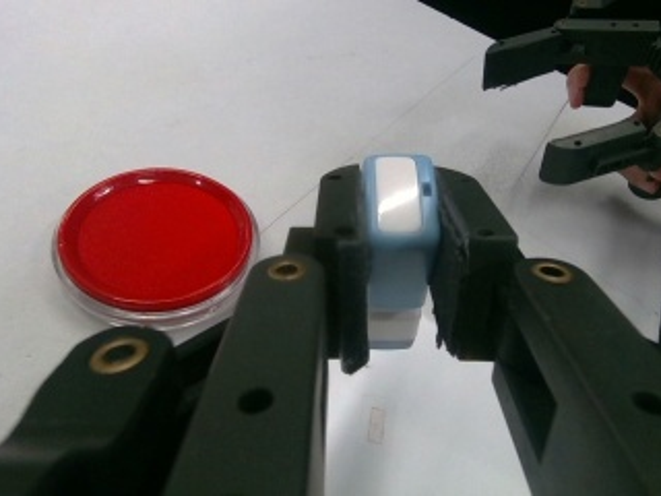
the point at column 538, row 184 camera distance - 29.6 cm
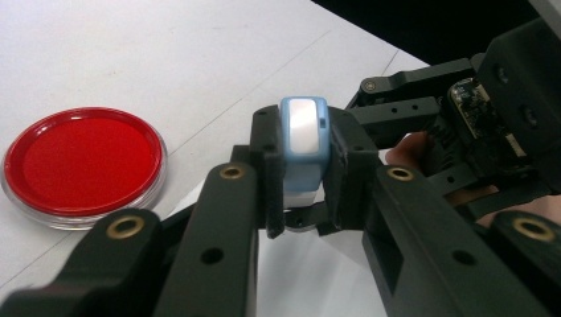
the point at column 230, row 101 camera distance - 24.6 cm
